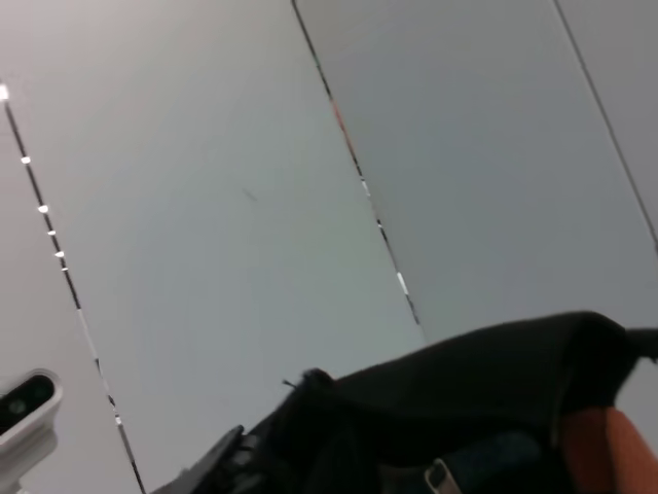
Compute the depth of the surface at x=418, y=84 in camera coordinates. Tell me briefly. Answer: Depth: 70.1 cm.
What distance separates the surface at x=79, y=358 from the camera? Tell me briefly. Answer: Maybe 69.9 cm.
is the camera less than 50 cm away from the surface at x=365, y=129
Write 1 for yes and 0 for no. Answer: 0
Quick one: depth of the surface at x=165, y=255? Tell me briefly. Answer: That's 75.4 cm.
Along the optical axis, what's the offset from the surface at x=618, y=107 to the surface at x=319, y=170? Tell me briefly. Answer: I'd say 35.3 cm.
